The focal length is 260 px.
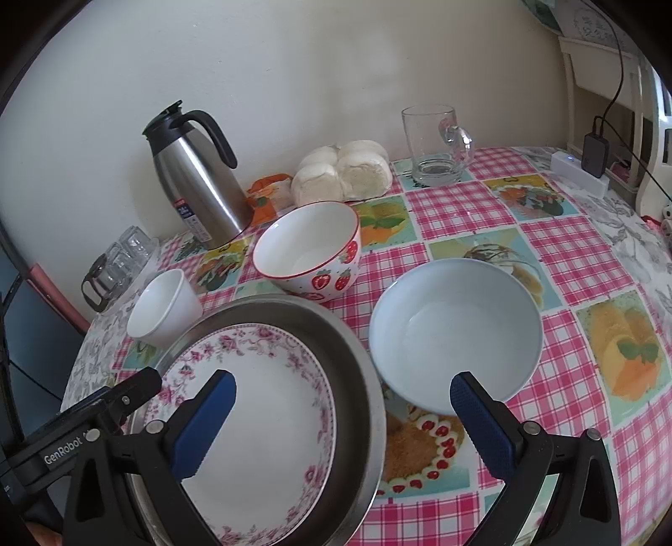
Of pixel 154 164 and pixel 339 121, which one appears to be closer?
pixel 154 164

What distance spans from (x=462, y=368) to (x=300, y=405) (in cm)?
11.5

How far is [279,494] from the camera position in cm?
12.9

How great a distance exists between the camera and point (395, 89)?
36.1cm

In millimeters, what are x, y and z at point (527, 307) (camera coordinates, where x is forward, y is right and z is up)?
(138, 123, -7)

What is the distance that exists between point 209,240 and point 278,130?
0.256m

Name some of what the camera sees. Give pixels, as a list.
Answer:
- clear glass mug (435, 145)

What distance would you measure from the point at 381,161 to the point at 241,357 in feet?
0.987

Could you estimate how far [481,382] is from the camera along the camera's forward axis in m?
0.143

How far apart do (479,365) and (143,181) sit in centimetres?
76.4

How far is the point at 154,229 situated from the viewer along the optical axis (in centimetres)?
58.7

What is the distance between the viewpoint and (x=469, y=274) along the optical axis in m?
0.175

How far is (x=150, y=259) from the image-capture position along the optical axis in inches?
20.14

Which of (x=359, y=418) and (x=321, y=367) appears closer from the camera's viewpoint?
(x=359, y=418)

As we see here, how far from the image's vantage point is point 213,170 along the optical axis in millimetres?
359

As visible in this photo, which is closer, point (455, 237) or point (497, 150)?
point (455, 237)

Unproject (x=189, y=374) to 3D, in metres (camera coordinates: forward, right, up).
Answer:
(0.201, -0.139, -0.072)

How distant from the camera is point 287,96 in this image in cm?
37.4
